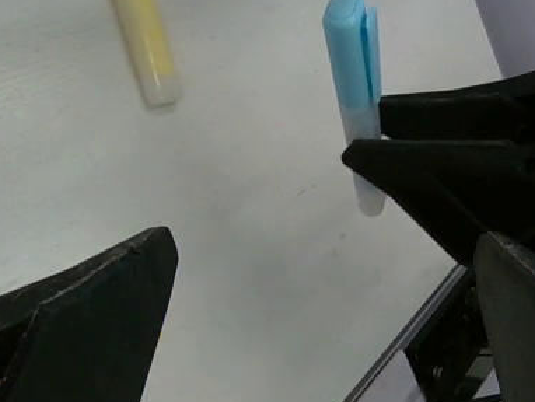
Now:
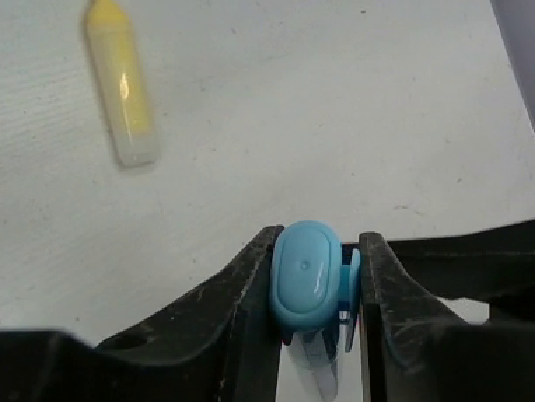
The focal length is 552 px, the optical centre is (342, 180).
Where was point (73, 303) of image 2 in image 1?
[118, 228]
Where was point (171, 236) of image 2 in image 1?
[195, 169]
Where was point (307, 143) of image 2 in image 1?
[306, 86]
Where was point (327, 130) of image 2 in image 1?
[322, 75]
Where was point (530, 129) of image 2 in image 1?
[499, 75]
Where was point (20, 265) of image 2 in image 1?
[70, 194]
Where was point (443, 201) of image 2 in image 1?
hidden
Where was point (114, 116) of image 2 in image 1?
[140, 61]
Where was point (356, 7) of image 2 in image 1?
out of view
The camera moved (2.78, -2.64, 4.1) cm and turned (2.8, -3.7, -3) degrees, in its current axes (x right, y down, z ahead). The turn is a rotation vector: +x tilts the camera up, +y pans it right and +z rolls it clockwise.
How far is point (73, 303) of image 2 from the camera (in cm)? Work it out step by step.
Same point in image 1: (118, 228)
Lens distortion: small
Without the rotation = (118, 228) rotated by (-2.8, 3.7, 3) degrees = (155, 243)
Parallax in x = 155 - 73 = 82 px
Pixels from centre = 155 - 342 = -187 px
Depth = (focal length * move right - pixels from centre * move ahead) / parallax = (552 * 2.78 - (-187) * 4.1) / 82 = (1534.56 - (-766.7)) / 82 = 2301.26 / 82 = 28.1 cm
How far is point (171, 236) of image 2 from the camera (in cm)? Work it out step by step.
Same point in image 1: (195, 169)
Lens distortion: small
Without the rotation = (195, 169) rotated by (-2.8, 3.7, 3) degrees = (233, 189)
Parallax in x = 233 - 171 = 62 px
Pixels from centre = 233 - 342 = -109 px
Depth = (focal length * move right - pixels from centre * move ahead) / parallax = (552 * 2.78 - (-109) * 4.1) / 62 = (1534.56 - (-446.9)) / 62 = 1981.46 / 62 = 32.0 cm
